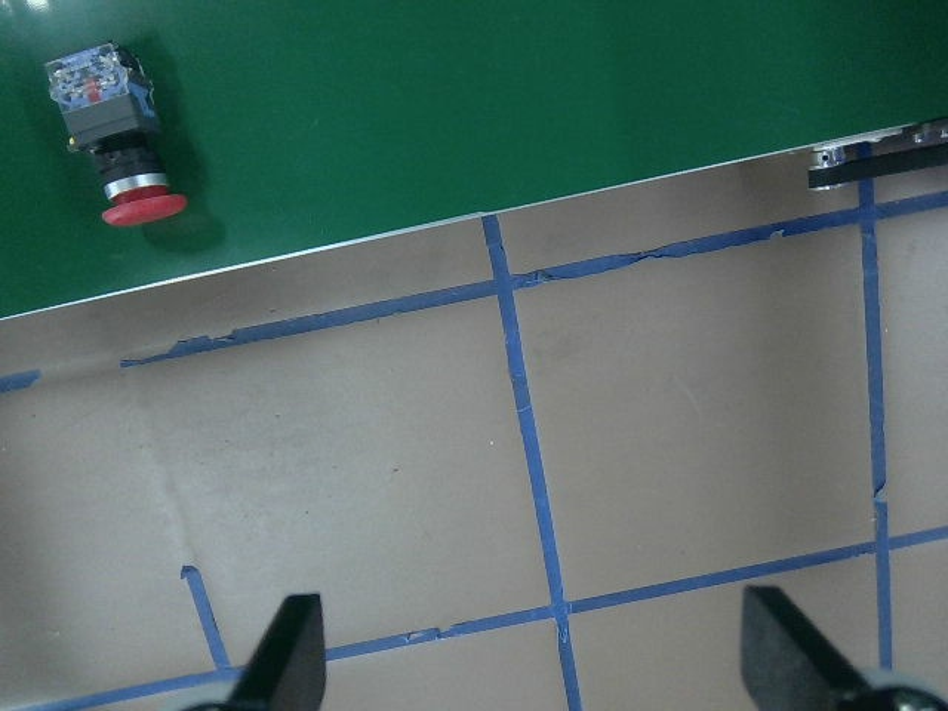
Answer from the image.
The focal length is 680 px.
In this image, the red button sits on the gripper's left.
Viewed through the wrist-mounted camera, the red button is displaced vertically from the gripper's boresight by 0.14 m up.
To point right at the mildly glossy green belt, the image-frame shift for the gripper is up.
